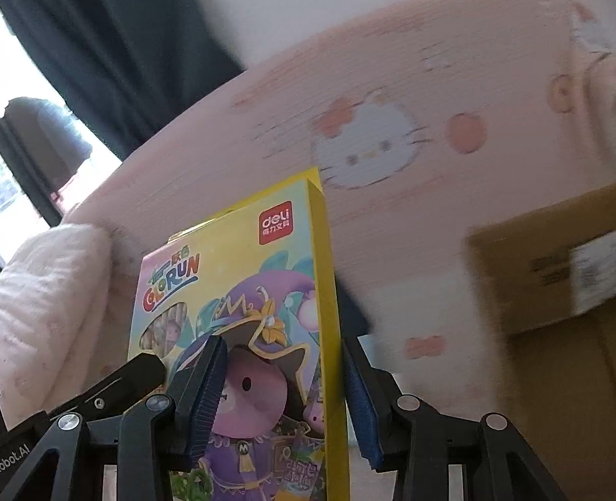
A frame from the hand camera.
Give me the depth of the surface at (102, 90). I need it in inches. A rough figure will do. 20 inches
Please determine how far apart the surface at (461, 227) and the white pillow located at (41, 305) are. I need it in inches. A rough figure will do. 31 inches
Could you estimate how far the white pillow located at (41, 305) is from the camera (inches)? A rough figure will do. 17 inches
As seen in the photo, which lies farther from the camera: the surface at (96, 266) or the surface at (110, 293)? the surface at (110, 293)
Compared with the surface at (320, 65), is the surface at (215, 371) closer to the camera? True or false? true
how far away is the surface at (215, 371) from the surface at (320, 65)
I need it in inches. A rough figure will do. 19 inches
